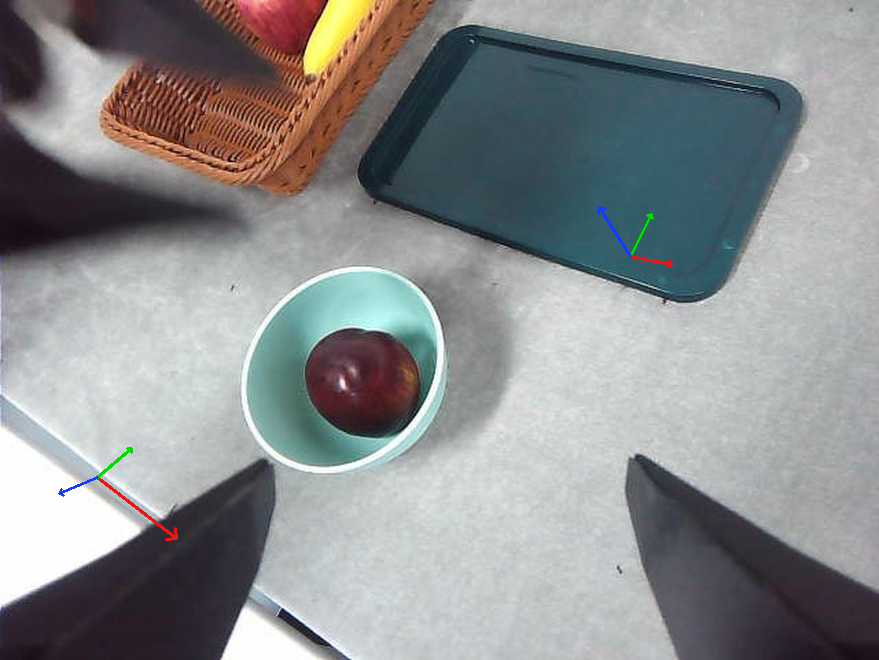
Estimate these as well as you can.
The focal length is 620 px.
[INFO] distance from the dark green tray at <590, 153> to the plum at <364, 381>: 22 cm
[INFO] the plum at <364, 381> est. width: 6 cm
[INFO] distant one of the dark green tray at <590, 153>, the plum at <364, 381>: The dark green tray
